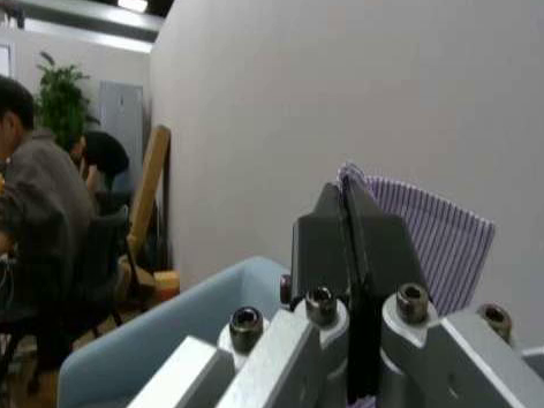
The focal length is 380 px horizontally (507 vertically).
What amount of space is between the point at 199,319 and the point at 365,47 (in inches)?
35.34

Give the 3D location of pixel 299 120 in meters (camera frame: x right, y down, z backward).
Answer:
(0.096, -0.216, -1.293)

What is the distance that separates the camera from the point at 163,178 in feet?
13.11

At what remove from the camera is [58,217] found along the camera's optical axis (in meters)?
1.60

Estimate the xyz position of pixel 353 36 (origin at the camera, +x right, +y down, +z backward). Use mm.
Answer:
(222, -341, -1002)

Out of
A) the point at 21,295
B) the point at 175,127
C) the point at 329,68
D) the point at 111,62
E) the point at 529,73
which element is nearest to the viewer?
the point at 529,73

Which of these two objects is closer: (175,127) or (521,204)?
(521,204)

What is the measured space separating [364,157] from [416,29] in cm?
26.2

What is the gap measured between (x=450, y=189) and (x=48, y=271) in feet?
5.16

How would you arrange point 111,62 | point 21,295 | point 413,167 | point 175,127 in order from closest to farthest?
point 413,167 → point 21,295 → point 175,127 → point 111,62

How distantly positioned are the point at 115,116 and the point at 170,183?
4.414 ft

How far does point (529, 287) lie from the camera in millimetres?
556

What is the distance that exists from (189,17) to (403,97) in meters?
2.51

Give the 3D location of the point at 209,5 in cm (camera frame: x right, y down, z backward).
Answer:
(-39.2, -94.4, -242.0)

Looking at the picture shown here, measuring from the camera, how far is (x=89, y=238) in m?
1.73

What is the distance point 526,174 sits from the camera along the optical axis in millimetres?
564

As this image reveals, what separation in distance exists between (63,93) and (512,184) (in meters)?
4.77

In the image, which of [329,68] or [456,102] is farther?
[329,68]

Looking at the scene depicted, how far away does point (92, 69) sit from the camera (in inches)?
185.33

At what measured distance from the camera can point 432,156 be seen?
0.74 meters

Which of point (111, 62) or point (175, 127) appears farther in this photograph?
point (111, 62)

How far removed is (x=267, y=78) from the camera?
154.5cm

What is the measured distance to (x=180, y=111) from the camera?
3.25 m
